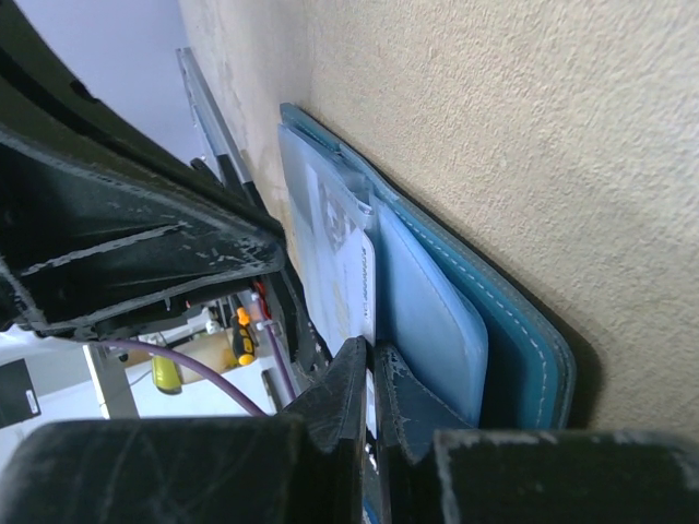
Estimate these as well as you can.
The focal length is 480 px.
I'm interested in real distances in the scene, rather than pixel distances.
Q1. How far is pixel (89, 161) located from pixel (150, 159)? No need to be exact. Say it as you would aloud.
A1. Two centimetres.

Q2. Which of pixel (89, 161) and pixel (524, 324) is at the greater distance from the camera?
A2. Pixel (89, 161).

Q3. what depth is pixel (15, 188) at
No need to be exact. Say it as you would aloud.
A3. Fourteen centimetres.

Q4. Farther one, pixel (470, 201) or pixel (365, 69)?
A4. Pixel (365, 69).

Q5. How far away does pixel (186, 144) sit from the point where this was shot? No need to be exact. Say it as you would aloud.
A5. Sixty-four centimetres.

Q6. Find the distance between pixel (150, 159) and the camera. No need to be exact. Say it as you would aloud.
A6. Fifteen centimetres.

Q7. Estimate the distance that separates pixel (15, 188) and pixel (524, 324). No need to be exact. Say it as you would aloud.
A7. Fifteen centimetres.

